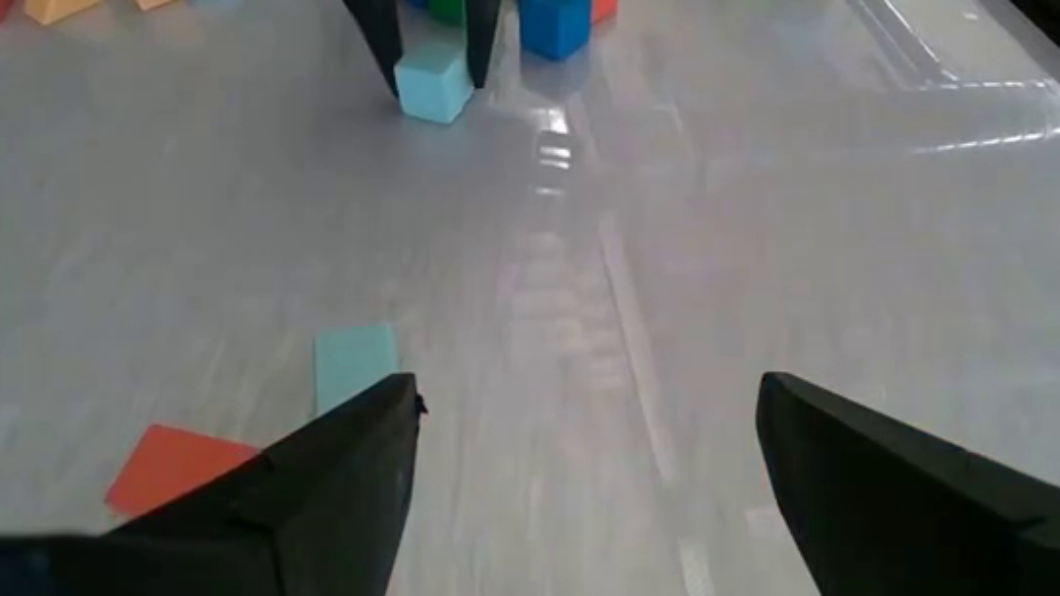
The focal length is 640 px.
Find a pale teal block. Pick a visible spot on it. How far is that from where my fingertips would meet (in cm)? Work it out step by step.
Where the fingertips would meet: at (585, 409), depth: about 10.9 cm
Pale teal block: at (431, 69), depth: about 31.8 cm
Ahead = object depth - fingertip depth = 31.8 - 10.9 = 20.9 cm
Right of the fingertips: about -5.7 cm
Down from the fingertips: about -13.4 cm
Distance = sqrt(ahead^2 + right^2 + down^2) = sqrt(20.9^2 + (-5.7)^2 + (-13.4)^2) = 25.5 cm
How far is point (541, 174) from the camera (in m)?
0.315
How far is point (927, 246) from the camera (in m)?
0.284
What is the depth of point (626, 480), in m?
0.224
